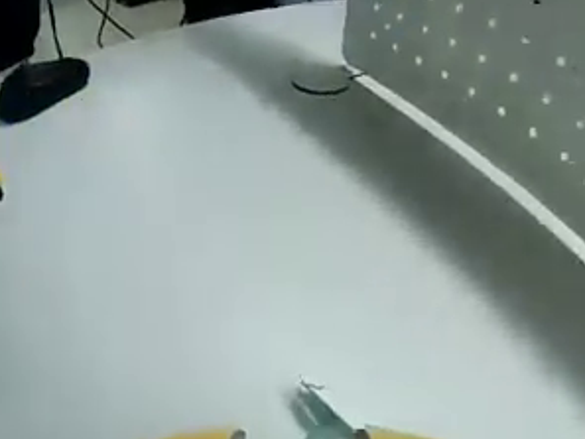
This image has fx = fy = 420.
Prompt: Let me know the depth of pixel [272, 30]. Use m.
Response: about 0.444 meters

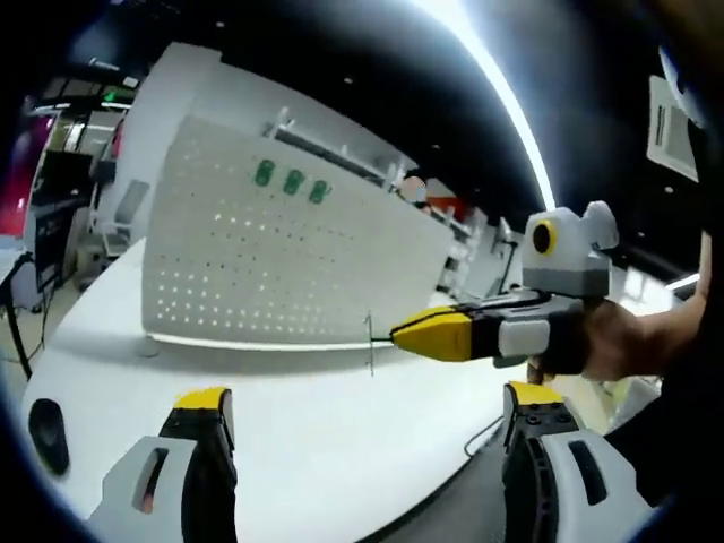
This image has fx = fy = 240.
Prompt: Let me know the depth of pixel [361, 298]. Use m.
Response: about 0.542 meters

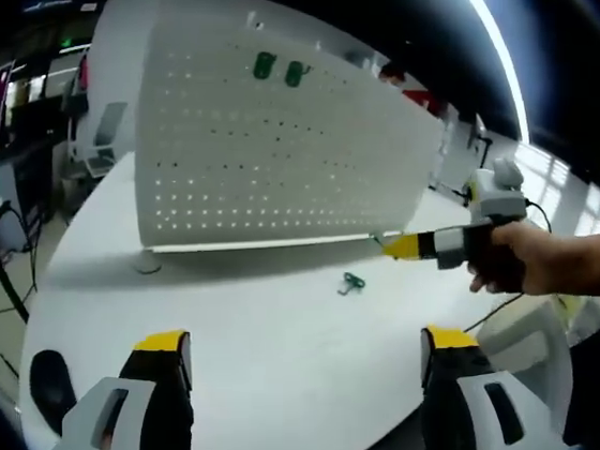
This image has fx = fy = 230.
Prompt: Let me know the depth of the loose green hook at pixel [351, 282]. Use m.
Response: about 0.394 meters

